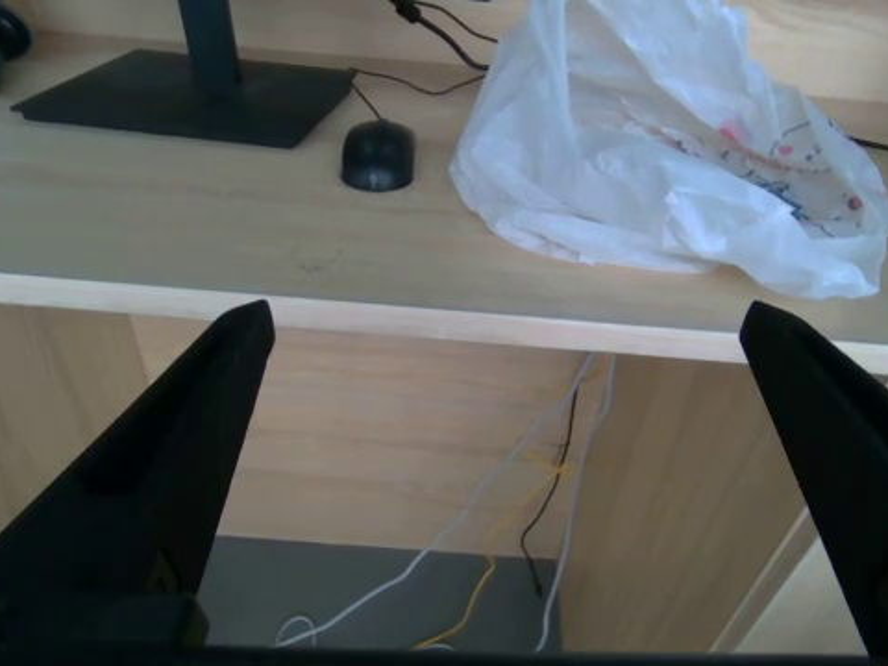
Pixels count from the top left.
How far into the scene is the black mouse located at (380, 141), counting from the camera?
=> It's roughly 41.7 centimeters from the lens.
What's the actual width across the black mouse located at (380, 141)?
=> Looks like 4.8 centimeters.
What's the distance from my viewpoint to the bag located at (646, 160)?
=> Roughly 30.4 centimeters.
